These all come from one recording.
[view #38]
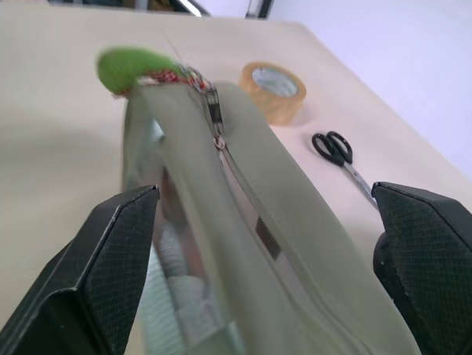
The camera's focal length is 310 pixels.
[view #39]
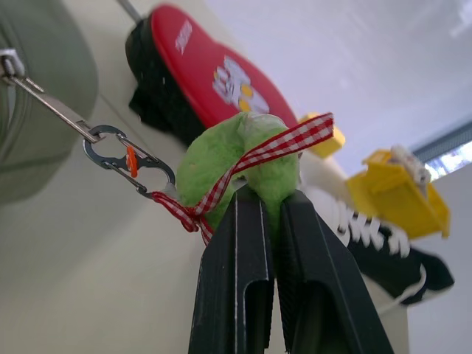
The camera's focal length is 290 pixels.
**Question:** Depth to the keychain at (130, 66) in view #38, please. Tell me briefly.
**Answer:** About 190 mm from the camera.

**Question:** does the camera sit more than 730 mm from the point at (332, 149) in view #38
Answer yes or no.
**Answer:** No.

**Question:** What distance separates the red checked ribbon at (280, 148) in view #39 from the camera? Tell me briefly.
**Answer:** The camera is 77 mm from the red checked ribbon at (280, 148) in view #39.

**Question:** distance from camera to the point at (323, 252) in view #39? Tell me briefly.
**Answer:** Its depth is about 63 mm.

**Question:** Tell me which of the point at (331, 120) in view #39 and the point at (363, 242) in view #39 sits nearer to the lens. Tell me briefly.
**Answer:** I'd say the point at (331, 120) in view #39.

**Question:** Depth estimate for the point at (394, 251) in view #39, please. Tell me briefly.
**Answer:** I'd say 362 mm.

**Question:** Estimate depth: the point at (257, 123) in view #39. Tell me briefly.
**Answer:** Depth: 91 mm.

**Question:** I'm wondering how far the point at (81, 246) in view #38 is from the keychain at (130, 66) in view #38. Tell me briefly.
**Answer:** The distance is about 154 mm.

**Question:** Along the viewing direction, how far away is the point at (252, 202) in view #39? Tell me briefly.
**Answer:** 77 mm from the camera.

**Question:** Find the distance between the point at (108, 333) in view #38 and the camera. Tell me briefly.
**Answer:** Somewhere near 64 mm.

